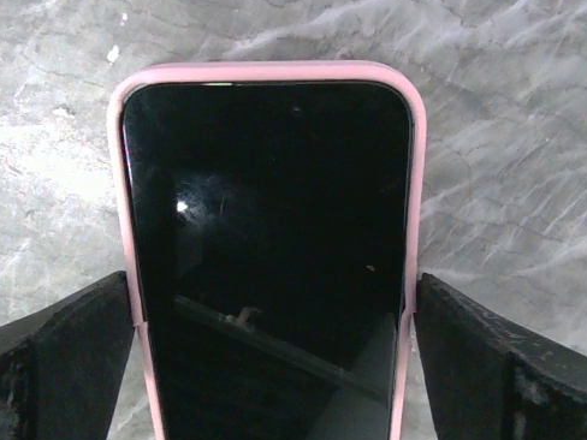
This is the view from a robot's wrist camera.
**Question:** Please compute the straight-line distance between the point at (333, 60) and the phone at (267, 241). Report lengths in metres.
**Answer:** 0.049

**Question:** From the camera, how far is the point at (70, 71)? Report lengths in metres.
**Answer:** 0.129

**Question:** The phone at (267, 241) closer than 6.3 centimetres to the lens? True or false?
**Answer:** false

